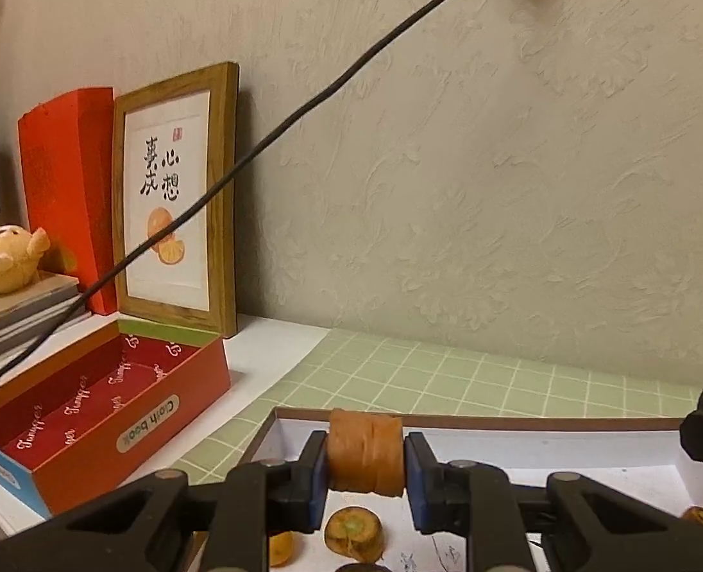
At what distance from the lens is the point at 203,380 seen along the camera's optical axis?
43.1 centimetres

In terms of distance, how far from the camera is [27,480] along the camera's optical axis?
0.259 m

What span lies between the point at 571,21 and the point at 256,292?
0.522 meters

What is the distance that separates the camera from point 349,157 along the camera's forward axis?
1.771ft

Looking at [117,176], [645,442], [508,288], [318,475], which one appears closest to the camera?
[318,475]

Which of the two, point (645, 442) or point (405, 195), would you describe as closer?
point (645, 442)

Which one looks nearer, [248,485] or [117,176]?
[248,485]

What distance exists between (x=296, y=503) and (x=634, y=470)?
0.320 m

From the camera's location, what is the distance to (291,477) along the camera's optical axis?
0.359ft

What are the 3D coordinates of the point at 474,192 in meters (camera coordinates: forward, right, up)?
(0.486, 0.127, 0.100)

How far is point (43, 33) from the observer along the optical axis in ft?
2.487

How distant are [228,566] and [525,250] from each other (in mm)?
470

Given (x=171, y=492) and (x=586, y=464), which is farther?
(x=586, y=464)

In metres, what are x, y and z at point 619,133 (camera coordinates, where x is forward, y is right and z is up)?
(0.396, 0.256, 0.154)

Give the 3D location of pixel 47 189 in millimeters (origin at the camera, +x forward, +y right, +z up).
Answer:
(687, -517, 176)

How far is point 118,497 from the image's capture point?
0.081 metres

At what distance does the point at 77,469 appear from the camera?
29.0 centimetres

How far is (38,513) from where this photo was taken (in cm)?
28.6

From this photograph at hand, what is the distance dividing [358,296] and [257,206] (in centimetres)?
18.1

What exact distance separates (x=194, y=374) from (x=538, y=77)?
0.436 meters

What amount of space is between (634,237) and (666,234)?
35 millimetres

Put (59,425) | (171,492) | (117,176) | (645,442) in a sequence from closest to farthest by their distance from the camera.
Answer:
(171,492) → (645,442) → (59,425) → (117,176)

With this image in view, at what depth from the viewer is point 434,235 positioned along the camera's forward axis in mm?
521
